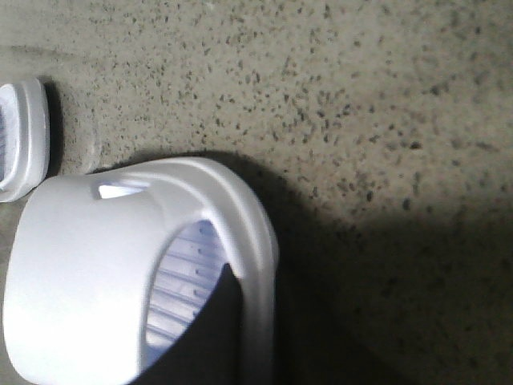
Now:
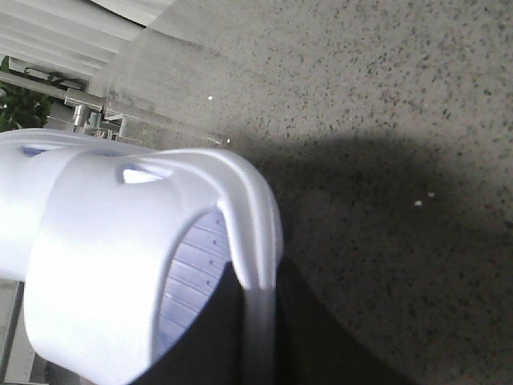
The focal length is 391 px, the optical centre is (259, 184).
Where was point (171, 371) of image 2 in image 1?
on the gripper
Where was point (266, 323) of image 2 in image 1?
on the gripper
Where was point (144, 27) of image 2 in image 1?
out of view
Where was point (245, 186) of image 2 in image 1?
moved
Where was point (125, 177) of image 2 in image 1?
moved
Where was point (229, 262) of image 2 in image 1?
moved
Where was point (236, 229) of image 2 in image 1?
moved
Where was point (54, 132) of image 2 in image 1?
out of view
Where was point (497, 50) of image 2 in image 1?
out of view
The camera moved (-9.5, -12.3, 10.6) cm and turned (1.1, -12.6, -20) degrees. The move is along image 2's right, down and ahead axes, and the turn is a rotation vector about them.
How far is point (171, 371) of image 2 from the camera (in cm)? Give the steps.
Same point in image 1: it moves with the camera, so can't triangulate
Depth by eye ≈ 6.5 cm
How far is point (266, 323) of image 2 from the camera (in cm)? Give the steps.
Same point in image 1: it moves with the camera, so can't triangulate
Depth by eye ≈ 9.3 cm
